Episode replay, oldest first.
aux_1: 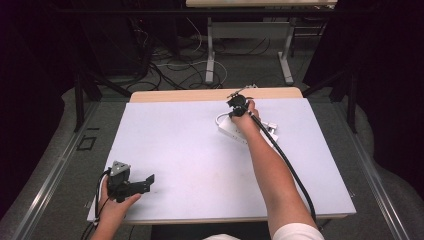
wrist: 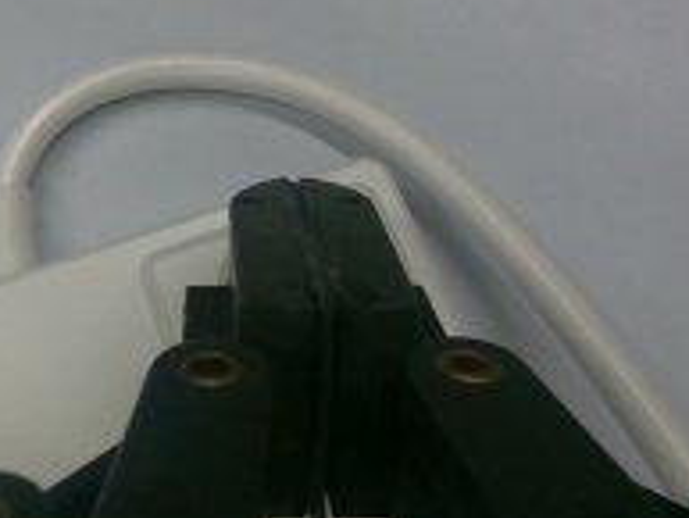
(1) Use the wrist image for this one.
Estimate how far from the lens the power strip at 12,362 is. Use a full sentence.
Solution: From where the picture was taken, the power strip at 12,362 is about 107 mm away.
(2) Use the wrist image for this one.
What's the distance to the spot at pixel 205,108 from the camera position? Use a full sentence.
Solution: The photo places the spot at pixel 205,108 at a depth of 149 mm.
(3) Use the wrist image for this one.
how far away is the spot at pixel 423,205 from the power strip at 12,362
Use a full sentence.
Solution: distance from the power strip at 12,362 to the spot at pixel 423,205 is roughly 78 mm
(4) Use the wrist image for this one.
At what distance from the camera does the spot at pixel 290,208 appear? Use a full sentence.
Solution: The spot at pixel 290,208 sits 95 mm from the camera.
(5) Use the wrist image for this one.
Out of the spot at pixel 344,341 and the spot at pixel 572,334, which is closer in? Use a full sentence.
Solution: Of the spot at pixel 572,334 and the spot at pixel 344,341, the one nearer the lens is the spot at pixel 344,341.
